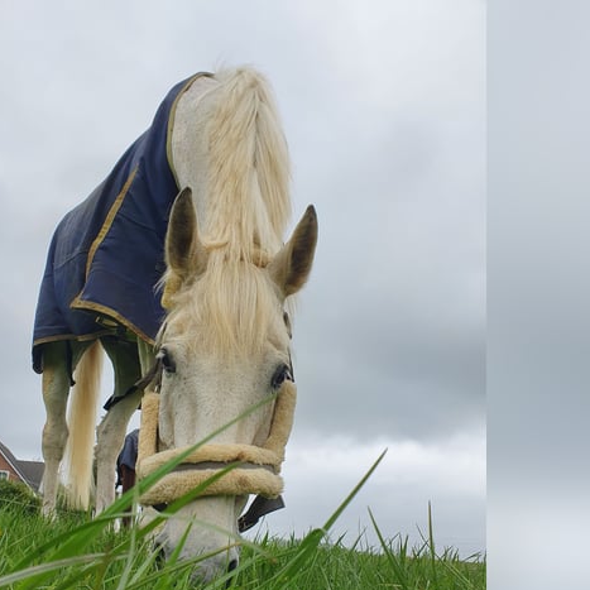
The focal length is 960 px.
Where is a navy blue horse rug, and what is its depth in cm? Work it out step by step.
Pixel: (114, 248)
Edges: (41, 372), (197, 73)
Size in pixels = sqrt((197 - 41)^2 + (372 - 73)^2) = 337 px
True size: about 111.8 cm
Distance from the camera = focal length * true size / size in pixels = 960 * 111.8 / 337 = 318.5 cm
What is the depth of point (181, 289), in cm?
246.3
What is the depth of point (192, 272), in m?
2.471
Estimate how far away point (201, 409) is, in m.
2.247
